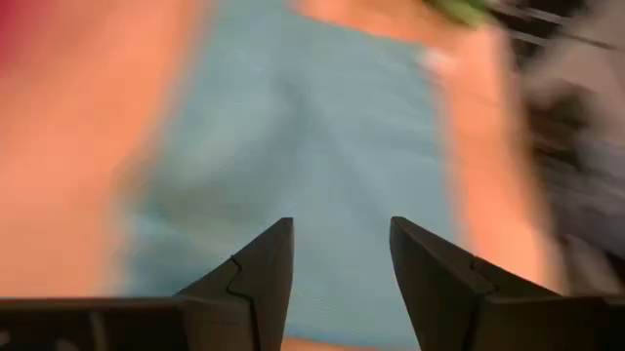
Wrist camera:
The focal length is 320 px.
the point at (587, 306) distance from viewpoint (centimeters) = 3.8
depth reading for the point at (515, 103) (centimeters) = 32.0
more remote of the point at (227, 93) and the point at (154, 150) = point at (227, 93)
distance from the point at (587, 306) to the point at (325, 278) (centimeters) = 16.1
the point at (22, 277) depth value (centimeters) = 16.1
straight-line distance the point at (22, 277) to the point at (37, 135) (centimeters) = 9.4
